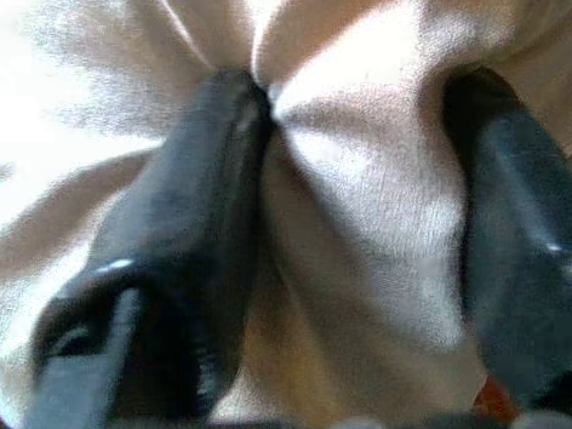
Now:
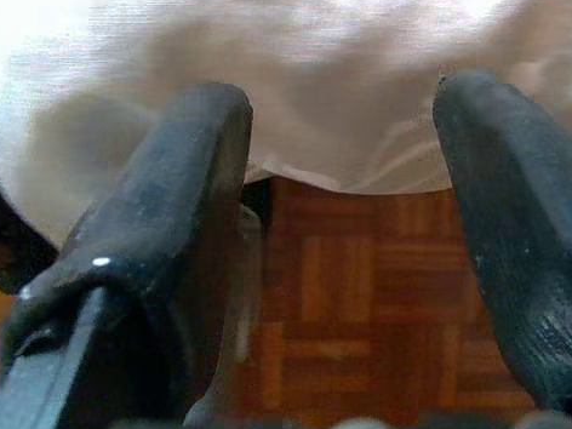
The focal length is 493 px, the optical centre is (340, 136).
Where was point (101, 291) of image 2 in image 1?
on the gripper
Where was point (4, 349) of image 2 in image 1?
on the gripper
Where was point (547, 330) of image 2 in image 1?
on the gripper
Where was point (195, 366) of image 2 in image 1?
on the gripper
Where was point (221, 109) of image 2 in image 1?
on the gripper
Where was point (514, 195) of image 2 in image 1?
on the gripper
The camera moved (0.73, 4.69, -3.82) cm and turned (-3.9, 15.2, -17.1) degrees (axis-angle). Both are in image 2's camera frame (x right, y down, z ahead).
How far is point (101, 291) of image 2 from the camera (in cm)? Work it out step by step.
Match in image 1: it moves with the camera, so can't triangulate
Depth ≈ 6.0 cm
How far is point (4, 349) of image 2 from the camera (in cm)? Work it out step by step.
Match in image 1: it moves with the camera, so can't triangulate
Depth ≈ 6.1 cm
